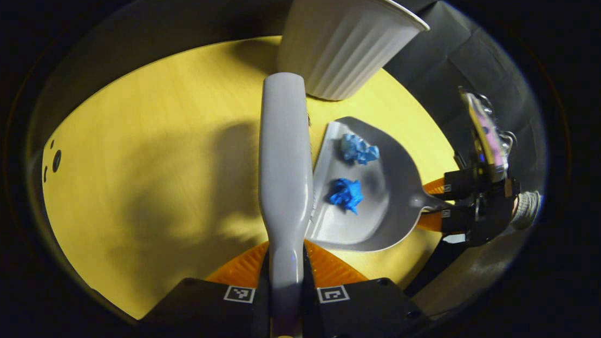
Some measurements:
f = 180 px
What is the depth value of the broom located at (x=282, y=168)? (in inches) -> approximately 4.4 in
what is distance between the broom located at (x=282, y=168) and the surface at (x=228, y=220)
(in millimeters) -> approximately 130 mm
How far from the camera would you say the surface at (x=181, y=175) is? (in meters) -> approximately 0.186 m
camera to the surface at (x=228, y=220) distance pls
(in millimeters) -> approximately 190 mm
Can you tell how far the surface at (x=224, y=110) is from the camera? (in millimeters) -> approximately 234 mm
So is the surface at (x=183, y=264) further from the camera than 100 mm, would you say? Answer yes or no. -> yes
